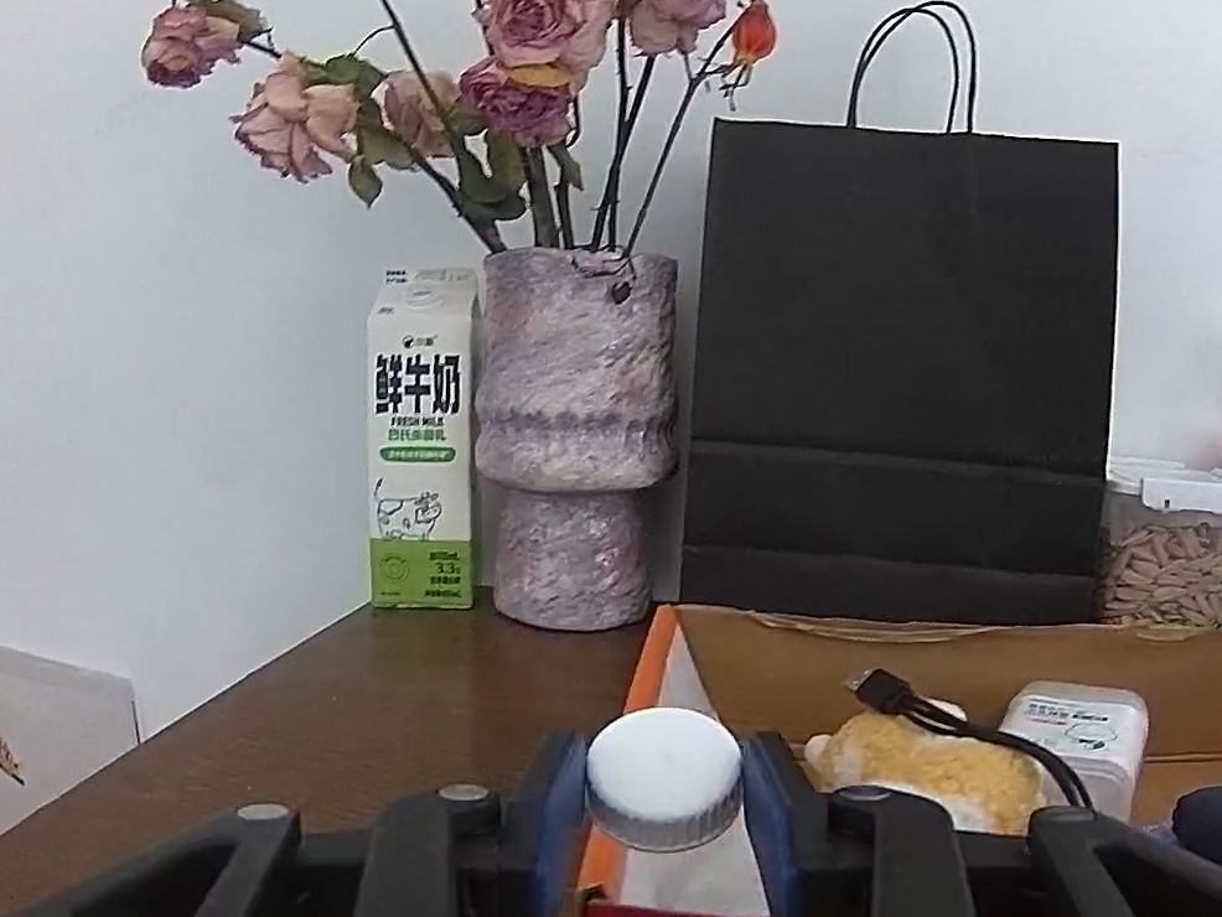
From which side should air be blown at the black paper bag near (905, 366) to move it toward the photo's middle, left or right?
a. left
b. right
b
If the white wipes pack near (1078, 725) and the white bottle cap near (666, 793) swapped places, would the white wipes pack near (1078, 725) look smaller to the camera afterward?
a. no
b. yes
a
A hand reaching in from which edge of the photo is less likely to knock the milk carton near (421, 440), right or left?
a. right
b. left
a
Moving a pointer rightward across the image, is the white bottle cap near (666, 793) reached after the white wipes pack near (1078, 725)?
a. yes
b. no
b
